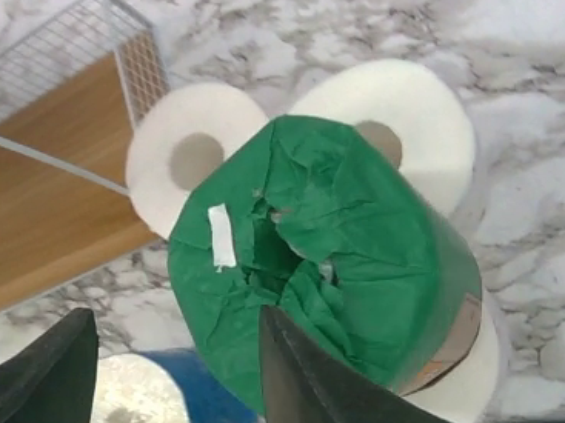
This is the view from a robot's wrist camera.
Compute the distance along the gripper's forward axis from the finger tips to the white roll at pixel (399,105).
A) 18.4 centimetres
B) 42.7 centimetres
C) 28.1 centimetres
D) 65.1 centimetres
A) 18.4 centimetres
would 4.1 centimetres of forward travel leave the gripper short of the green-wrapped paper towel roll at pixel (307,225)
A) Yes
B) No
A) Yes
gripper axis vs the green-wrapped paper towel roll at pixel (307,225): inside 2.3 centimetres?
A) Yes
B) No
B) No
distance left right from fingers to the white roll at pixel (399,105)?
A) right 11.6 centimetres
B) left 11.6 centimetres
A) right 11.6 centimetres
